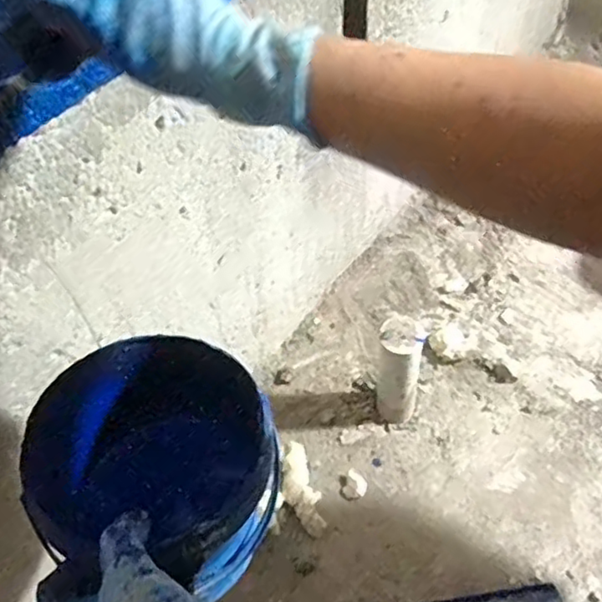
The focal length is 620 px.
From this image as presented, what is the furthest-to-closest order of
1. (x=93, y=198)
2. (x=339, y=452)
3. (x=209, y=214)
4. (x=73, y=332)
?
(x=339, y=452) → (x=209, y=214) → (x=73, y=332) → (x=93, y=198)

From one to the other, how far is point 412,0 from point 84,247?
1.685ft

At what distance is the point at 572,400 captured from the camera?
84.3 centimetres

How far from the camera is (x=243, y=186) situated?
0.62 metres

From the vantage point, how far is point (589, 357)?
2.881 ft

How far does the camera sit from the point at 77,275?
49.2 cm

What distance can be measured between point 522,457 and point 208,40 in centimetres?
68.8

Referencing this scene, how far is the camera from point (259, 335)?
82.7 cm

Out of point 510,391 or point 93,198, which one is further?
point 510,391

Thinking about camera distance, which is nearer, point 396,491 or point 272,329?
point 396,491

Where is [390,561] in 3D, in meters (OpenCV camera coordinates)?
(0.105, 0.308, 0.732)

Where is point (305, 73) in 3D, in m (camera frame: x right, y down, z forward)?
(0.002, -0.106, 0.289)

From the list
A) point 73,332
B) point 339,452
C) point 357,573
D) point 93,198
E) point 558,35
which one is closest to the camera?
point 93,198

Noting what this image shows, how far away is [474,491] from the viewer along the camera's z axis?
2.516 feet

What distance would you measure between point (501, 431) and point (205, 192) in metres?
0.51

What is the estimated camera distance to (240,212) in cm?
64.2

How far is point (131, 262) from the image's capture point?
54.3cm

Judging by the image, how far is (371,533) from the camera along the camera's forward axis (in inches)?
29.43

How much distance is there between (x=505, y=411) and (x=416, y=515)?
192mm

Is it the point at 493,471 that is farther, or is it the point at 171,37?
the point at 493,471

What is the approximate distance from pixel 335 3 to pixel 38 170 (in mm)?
354

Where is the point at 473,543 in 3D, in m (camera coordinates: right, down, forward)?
(0.203, 0.285, 0.730)

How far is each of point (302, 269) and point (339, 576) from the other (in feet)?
1.27
